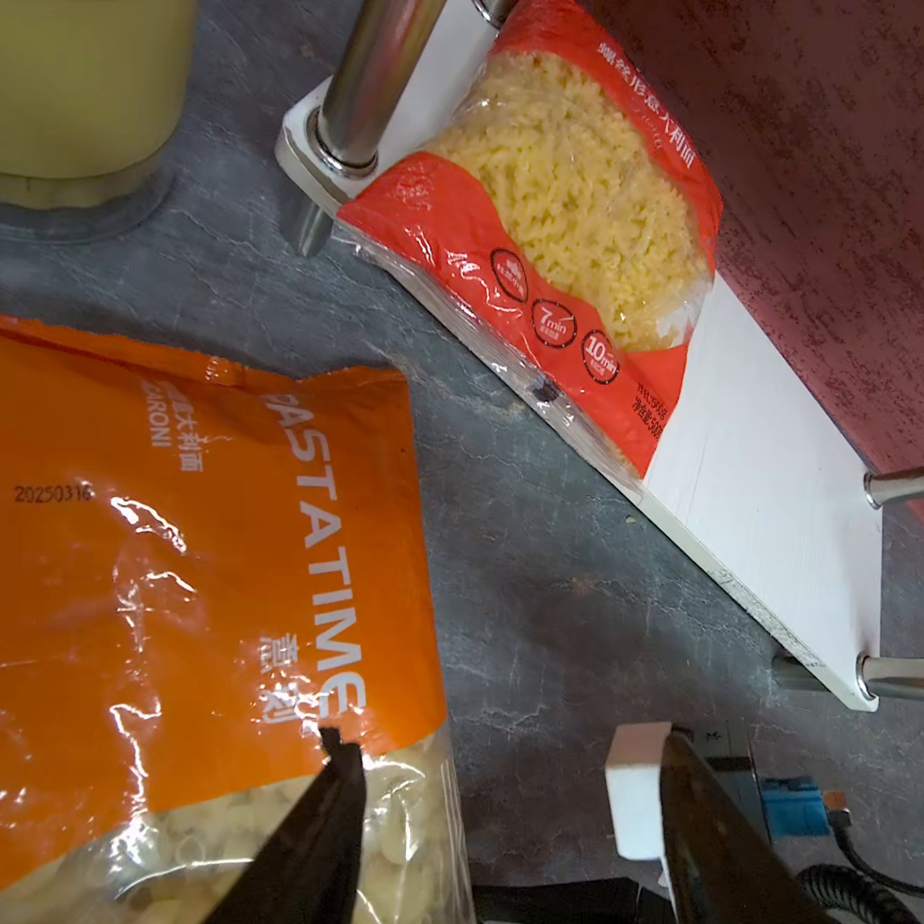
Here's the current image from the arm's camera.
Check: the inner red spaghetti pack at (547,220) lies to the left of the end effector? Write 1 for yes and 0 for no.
0
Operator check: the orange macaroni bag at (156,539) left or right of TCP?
left
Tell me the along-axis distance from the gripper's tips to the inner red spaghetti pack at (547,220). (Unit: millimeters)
around 188 mm
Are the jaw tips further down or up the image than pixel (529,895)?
up
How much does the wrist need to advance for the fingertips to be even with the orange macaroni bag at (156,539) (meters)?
around 0.073 m
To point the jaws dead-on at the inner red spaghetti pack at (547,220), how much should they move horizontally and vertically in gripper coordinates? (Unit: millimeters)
18 mm to the right, 74 mm up
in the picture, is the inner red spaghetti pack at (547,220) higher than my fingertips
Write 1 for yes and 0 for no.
1
